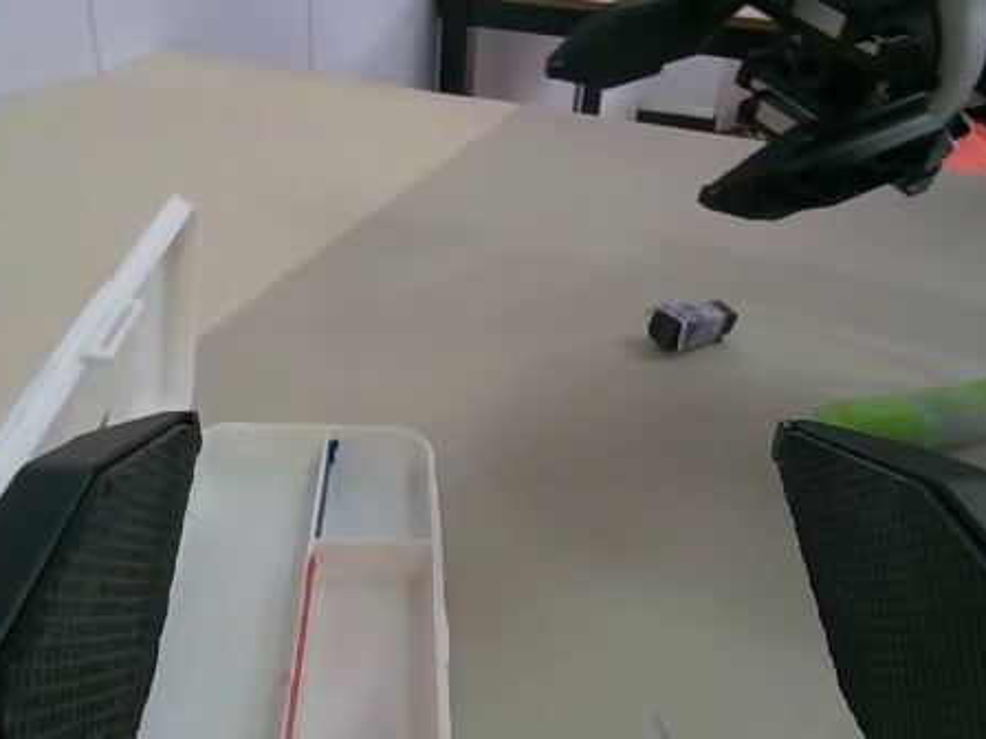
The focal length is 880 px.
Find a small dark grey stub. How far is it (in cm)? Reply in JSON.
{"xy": [689, 326], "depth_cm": 36.3}
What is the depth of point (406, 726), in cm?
20.9
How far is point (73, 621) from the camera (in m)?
0.067
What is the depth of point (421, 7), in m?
1.294
